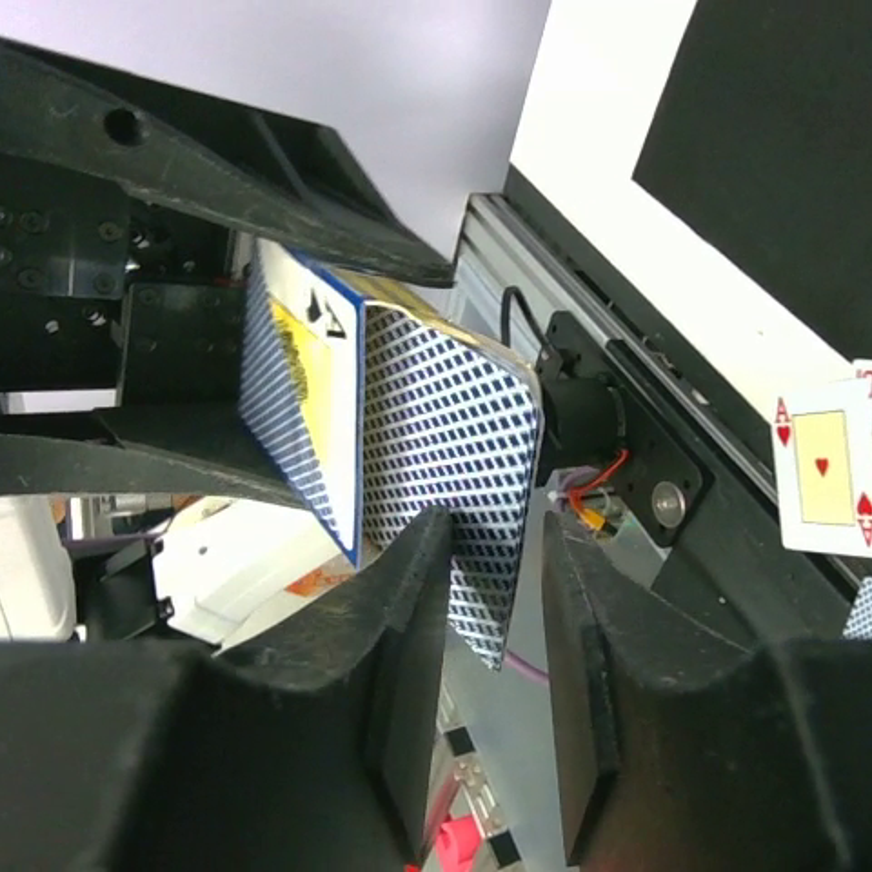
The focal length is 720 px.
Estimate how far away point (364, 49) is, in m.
0.562
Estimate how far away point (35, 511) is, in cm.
34.9
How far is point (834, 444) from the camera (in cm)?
36.3
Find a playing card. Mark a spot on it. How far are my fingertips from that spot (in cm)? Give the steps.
Where the fingertips would meet: pixel (497, 523), depth ≈ 14.9 cm
Playing card: pixel (825, 462), depth ≈ 36.8 cm
Ahead = object depth − fingertip depth = 36.8 − 14.9 = 21.9 cm
Right of the fingertips ≈ 16.5 cm
Down from the fingertips ≈ -0.4 cm
Straight-line distance = √(ahead² + right² + down²) = √(21.9² + 16.5² + (-0.4)²) = 27.4 cm
